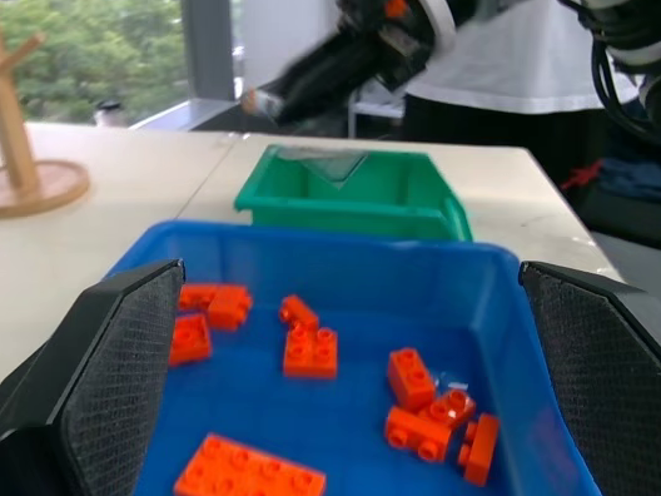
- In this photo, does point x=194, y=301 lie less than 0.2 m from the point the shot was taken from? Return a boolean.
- False
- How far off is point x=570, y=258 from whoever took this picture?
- 44.2 cm.
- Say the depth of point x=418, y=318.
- 33.2 cm.
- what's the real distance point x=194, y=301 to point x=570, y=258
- 32.5 cm.
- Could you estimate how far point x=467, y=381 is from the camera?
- 28.7 cm.
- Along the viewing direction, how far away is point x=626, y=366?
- 7.0 cm.
